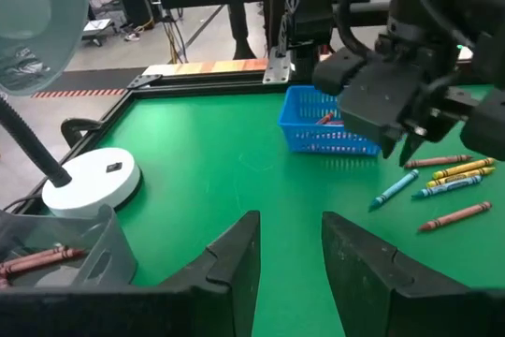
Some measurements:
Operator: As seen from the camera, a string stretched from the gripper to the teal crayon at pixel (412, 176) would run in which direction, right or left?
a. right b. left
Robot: a
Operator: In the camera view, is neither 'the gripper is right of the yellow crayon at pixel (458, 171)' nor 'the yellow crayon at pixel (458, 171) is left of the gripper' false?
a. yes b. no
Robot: b
